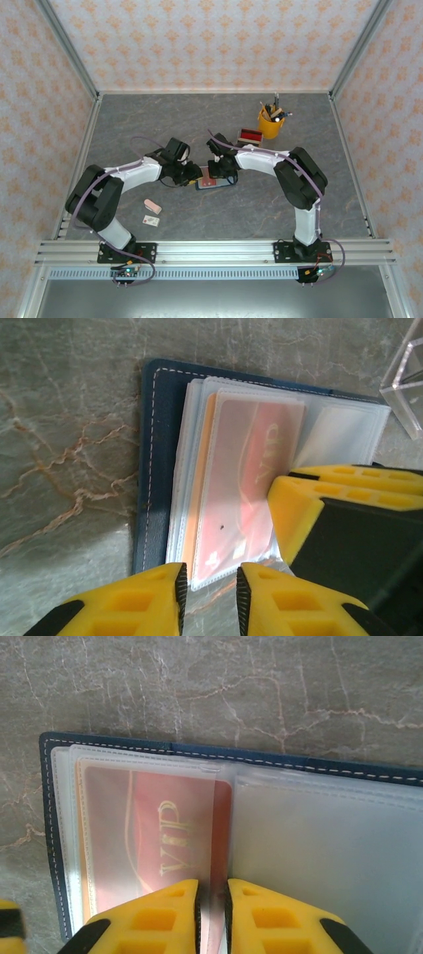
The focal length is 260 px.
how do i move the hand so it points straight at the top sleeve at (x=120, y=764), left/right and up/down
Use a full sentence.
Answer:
For a straight-on approach to the top sleeve at (x=120, y=764), shift the end effector 3.4 centimeters to the left and 4.1 centimeters up.
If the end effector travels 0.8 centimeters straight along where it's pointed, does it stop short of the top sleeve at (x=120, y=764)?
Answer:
Yes
